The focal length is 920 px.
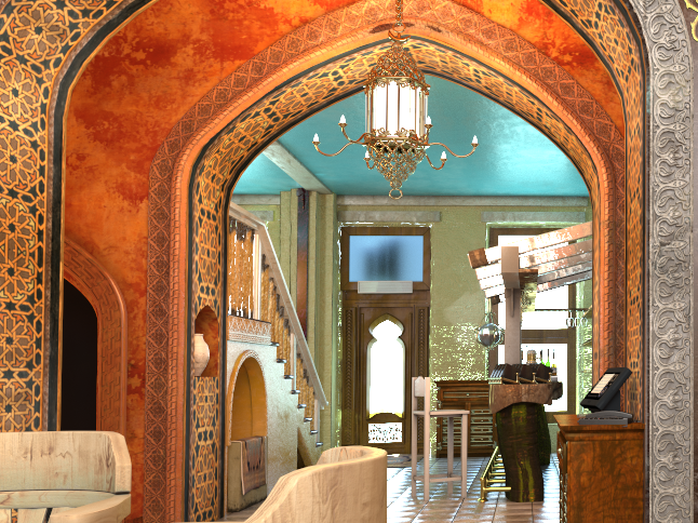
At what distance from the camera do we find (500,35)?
8.38 metres

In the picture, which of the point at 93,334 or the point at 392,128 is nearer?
the point at 392,128

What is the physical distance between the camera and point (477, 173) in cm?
1435

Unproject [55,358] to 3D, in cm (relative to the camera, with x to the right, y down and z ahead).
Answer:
(-175, 63, 650)

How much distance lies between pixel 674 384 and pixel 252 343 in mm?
6469

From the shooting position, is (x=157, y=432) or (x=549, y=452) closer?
(x=157, y=432)

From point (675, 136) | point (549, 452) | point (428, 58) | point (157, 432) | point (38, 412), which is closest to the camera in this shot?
point (675, 136)

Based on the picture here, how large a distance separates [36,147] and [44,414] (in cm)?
161

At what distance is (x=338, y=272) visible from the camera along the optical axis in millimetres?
16514

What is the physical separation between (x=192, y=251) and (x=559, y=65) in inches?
142

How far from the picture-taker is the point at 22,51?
20.3 ft

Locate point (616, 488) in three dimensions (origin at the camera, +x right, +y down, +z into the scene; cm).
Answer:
(143, 124, 481)

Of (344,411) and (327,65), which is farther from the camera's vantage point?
(344,411)

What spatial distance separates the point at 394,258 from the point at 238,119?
776 cm

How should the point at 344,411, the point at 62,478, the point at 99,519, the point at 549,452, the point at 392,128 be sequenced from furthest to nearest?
the point at 344,411 > the point at 549,452 > the point at 392,128 > the point at 62,478 > the point at 99,519

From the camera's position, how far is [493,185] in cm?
1516

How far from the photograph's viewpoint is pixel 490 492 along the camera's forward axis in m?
10.3

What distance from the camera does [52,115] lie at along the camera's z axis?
21.6 ft

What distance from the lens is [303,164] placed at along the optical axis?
46.9ft

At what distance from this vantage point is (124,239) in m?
8.80

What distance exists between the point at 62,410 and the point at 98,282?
1530mm

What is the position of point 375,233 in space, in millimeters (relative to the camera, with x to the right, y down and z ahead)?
(449, -472, 16487)

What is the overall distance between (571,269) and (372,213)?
460 centimetres
